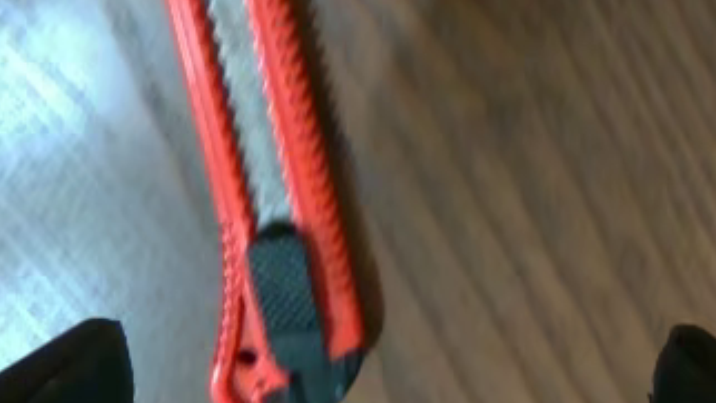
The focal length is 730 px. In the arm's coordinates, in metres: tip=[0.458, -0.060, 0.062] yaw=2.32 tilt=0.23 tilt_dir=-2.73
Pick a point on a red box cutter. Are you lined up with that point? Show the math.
Red box cutter: pixel (290, 317)
Spot straight below the gripper: (360, 180)
Gap right in the picture ~ -0.017 m
Gap up in the picture ~ -0.027 m
Picture right, in the arm's axes = (cos(yaw), sin(yaw)) = (cos(2.32), sin(2.32)) = (-0.681, 0.732)
Picture up, in the arm's axes = (-sin(yaw), cos(yaw)) = (-0.732, -0.681)
Move = gap right * picture right + gap up * picture up = -0.017 * (-0.681, 0.732) + (-0.027) * (-0.732, -0.681) = (0.031, 0.006) m
Goal = tip + move = (0.458, -0.060) + (0.031, 0.006) = (0.489, -0.054) m
Distance to move = sqrt(0.031**2 + 0.006**2) = 0.032 m
Lined up (within 0.02 m)? 0.032 >= 0.02, so no
